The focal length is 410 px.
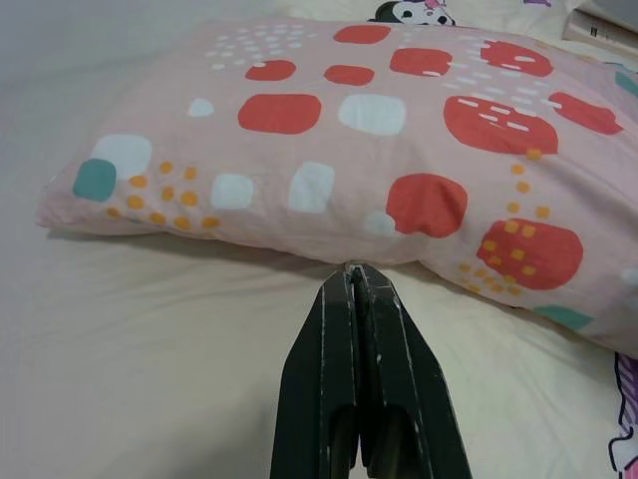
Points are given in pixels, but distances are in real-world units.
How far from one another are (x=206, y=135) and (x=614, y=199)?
331 millimetres

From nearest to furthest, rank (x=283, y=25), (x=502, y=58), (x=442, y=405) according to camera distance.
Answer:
1. (x=442, y=405)
2. (x=502, y=58)
3. (x=283, y=25)

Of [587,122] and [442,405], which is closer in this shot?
[442,405]

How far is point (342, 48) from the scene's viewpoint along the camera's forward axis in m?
0.427

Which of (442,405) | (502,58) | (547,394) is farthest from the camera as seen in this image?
(502,58)

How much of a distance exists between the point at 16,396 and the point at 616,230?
0.515 metres

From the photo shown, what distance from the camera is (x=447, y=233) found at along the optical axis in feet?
1.040

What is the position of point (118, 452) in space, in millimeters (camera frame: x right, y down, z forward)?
(-168, 172, 336)

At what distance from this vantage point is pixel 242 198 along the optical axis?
356 millimetres

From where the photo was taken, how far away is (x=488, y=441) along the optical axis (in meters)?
0.302

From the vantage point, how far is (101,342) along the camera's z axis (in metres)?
0.394

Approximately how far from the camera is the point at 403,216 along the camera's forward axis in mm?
322

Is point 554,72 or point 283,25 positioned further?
point 283,25

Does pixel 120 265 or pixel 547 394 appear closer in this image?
pixel 547 394

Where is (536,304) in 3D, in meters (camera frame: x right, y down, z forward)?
(0.172, 0.051, 0.332)

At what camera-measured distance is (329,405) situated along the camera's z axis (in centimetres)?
6.6

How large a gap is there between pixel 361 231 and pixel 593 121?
21.3cm

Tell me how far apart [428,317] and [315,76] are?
0.246 m

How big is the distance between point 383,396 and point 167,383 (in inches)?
13.79

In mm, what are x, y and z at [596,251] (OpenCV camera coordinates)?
(199, 7, 301)

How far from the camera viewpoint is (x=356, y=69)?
0.392m

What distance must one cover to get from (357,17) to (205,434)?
2.378 feet

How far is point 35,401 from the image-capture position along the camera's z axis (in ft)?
1.201
